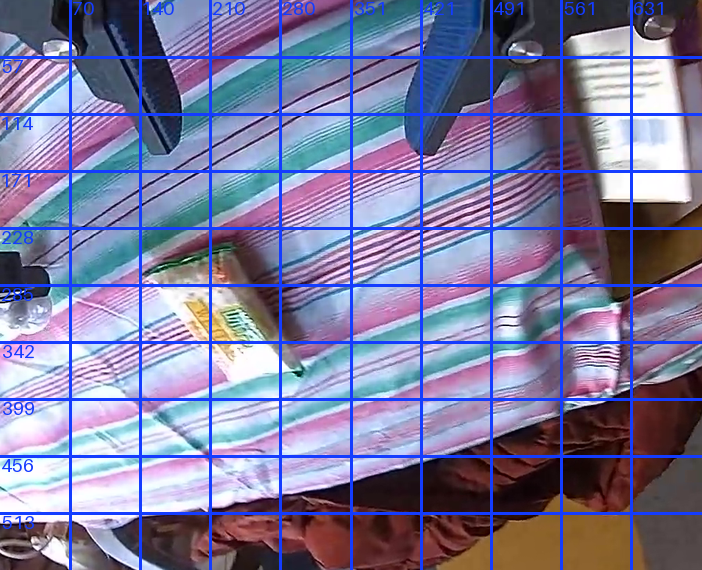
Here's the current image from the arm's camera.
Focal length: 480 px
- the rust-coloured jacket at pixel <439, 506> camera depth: 49 cm.
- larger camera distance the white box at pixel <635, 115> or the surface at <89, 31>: The white box at pixel <635, 115>.
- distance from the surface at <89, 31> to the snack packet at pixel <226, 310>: 21 cm.
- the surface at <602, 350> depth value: 35 cm.
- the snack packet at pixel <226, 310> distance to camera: 26 cm.
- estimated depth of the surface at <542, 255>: 28 cm.
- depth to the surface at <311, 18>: 18 cm.
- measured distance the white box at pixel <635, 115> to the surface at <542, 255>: 13 cm.
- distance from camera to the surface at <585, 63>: 16 cm.
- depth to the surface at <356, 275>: 28 cm.
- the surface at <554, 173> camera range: 25 cm.
